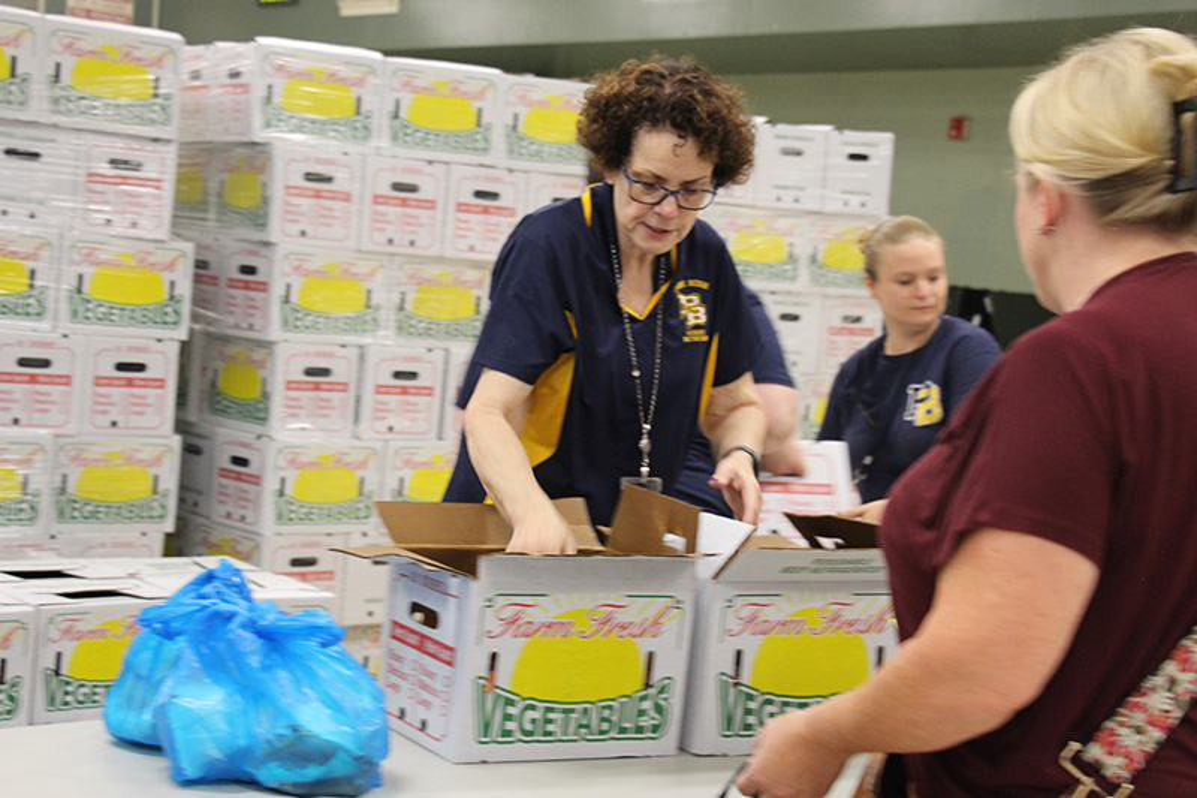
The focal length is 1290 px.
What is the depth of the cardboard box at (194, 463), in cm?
505.1
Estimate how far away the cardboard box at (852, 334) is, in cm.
551.6
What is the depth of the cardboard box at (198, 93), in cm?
500.0
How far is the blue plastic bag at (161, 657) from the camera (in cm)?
165.5
